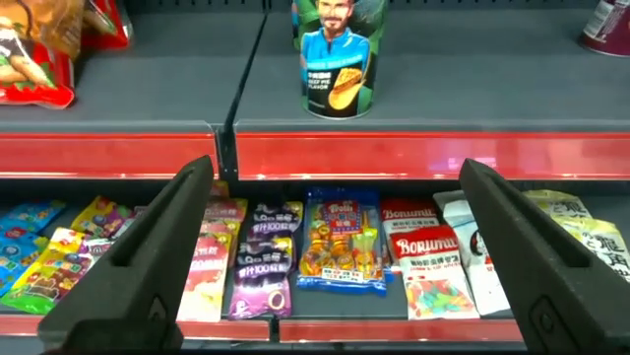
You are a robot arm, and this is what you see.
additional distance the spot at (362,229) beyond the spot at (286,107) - 36.6 cm
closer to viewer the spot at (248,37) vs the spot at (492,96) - the spot at (492,96)
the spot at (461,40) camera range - 39.4 cm
